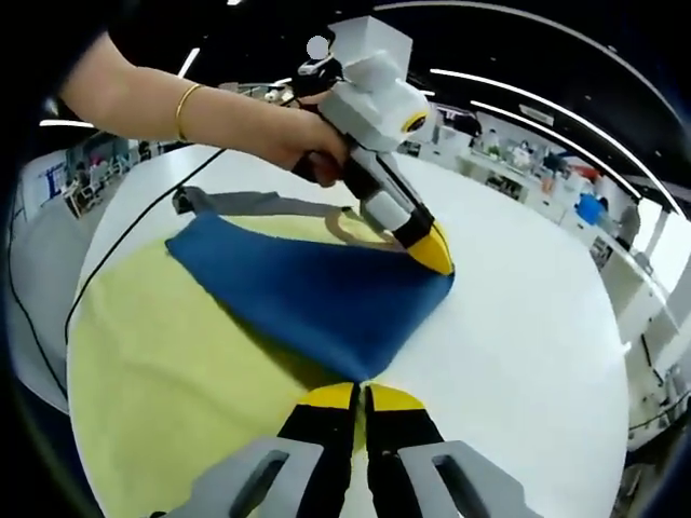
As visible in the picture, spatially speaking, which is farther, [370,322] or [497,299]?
[497,299]

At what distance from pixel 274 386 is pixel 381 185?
0.16 m

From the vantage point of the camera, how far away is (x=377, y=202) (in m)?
0.16

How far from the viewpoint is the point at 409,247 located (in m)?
0.19

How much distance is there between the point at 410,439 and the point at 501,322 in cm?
20.3

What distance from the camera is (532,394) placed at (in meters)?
0.14

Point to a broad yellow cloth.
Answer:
(161, 356)

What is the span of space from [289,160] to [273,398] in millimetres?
185

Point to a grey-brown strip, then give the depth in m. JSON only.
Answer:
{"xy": [248, 201], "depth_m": 0.346}

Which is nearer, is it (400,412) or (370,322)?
(400,412)

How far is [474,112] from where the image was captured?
432.1cm

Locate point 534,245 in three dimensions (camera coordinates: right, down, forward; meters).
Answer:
(0.398, -0.072, 0.399)

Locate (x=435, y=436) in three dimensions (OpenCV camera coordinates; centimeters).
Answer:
(2.7, 5.4, 6.1)

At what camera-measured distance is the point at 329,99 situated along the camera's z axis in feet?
0.42

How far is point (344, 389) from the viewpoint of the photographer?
100 mm

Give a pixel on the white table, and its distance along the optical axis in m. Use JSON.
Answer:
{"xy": [529, 312], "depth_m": 0.228}

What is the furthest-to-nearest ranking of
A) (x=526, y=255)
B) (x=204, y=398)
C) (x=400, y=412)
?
1. (x=526, y=255)
2. (x=204, y=398)
3. (x=400, y=412)

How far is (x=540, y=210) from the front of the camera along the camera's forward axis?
1.52m

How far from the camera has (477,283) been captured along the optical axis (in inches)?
10.14

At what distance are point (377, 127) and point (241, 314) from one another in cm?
17.9
